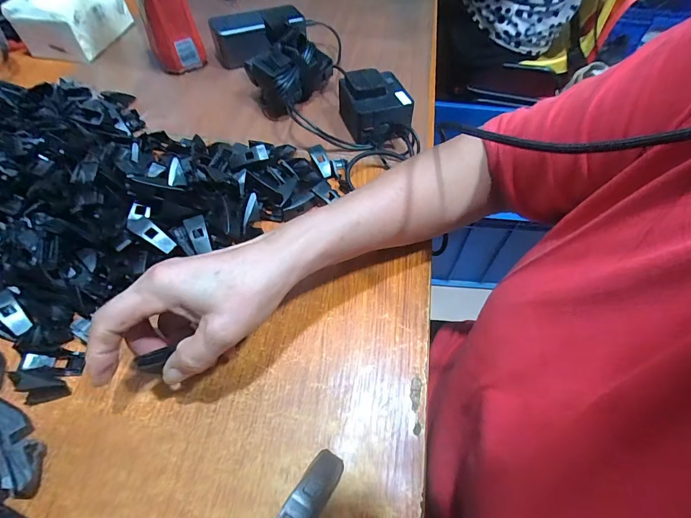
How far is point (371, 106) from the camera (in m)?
0.412
